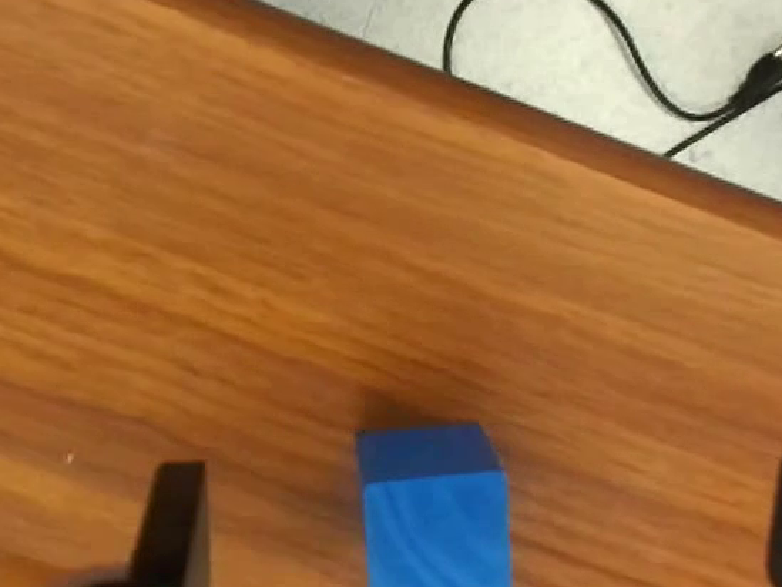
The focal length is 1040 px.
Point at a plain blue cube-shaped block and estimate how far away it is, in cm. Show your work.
Location: (435, 536)
Edge pixels: (363, 522), (509, 509)
Size in pixels = √((509 − 363)² + (522 − 509)²) = 147 px
Actual size ≈ 2.9 cm
Depth = focal length × actual size ÷ size in pixels = 1040 × 2.9 ÷ 147 = 20.5 cm
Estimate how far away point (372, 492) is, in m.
0.21
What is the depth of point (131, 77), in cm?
21.6
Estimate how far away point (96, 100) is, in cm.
21.8
